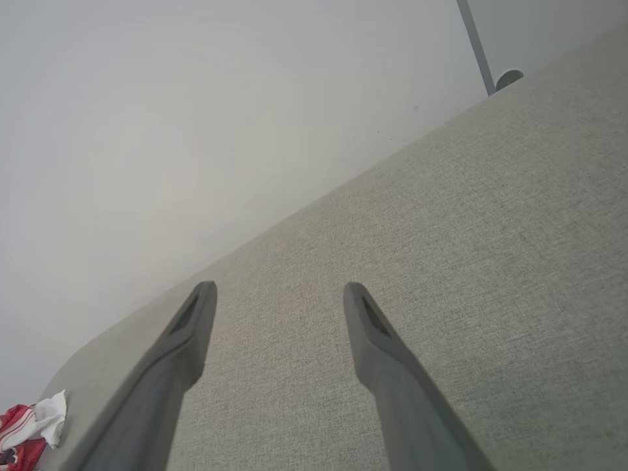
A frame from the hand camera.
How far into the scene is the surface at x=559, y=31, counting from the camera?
549 millimetres from the camera.
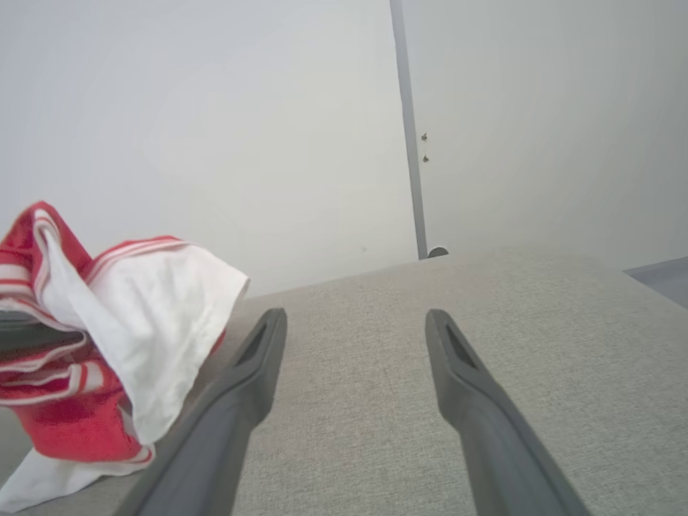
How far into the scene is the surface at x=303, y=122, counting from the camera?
569 millimetres from the camera.
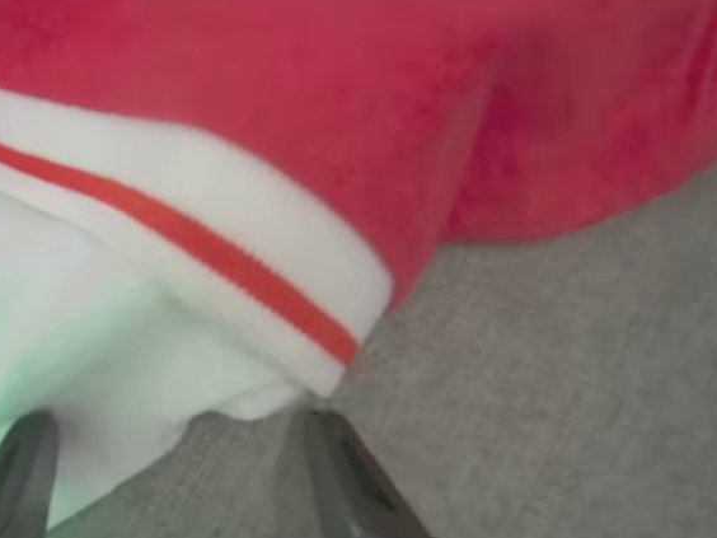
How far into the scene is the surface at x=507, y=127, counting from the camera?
112 millimetres from the camera.
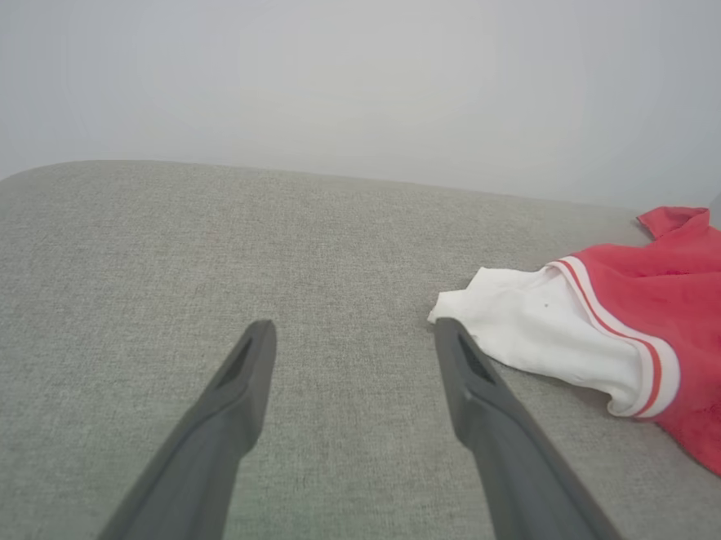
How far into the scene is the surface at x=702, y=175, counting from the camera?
656 millimetres from the camera.
